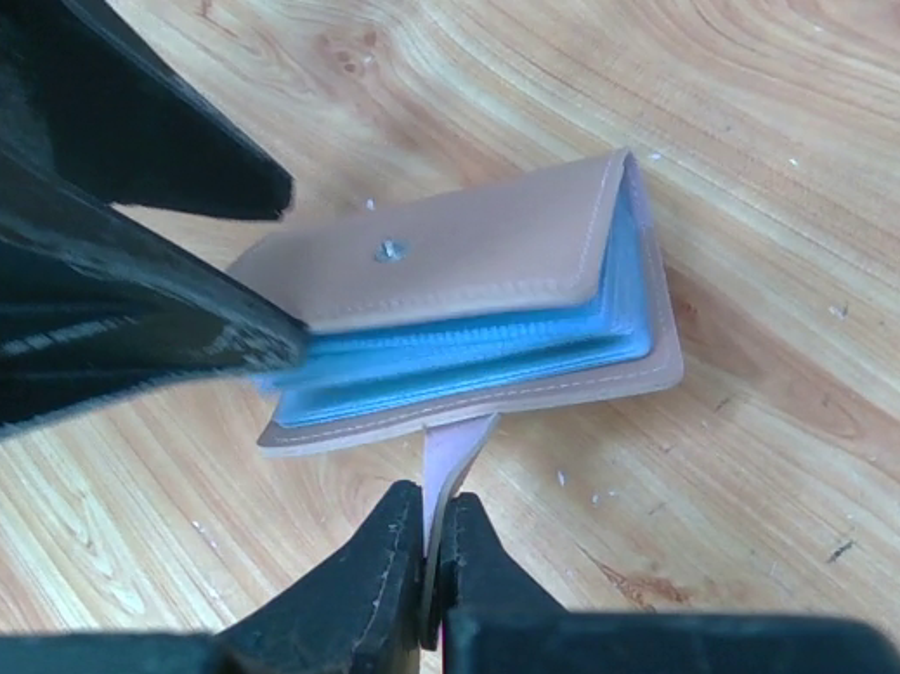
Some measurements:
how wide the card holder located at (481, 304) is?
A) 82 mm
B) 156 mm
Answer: A) 82 mm
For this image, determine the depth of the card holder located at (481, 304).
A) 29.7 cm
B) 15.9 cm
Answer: B) 15.9 cm
